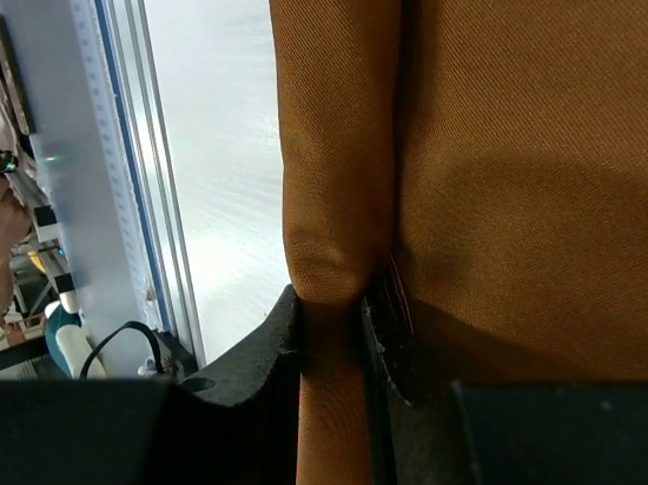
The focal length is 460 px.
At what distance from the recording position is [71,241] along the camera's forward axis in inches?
24.70

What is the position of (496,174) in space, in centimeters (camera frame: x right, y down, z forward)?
(3.8, -1.5, 9.9)

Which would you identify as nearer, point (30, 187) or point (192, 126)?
point (192, 126)

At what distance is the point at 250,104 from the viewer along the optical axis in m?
0.18

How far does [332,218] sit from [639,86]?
0.233ft

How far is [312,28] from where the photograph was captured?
0.351 ft

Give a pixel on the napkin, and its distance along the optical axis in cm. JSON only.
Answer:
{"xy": [331, 294], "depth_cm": 12.8}

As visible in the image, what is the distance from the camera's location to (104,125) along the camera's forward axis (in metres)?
0.34

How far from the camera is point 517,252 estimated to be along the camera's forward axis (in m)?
0.10

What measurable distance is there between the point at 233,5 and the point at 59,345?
79.8 centimetres

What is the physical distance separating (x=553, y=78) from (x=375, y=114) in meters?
0.04

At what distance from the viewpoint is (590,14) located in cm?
7.8

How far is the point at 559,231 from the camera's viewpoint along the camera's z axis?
92mm

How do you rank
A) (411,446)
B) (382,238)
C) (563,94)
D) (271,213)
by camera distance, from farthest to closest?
(271,213), (382,238), (563,94), (411,446)

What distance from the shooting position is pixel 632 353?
88mm

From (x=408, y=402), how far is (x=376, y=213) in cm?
6.3

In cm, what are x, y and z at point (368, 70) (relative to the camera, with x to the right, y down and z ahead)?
(1.0, -4.1, 10.8)

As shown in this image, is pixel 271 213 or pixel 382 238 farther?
pixel 271 213
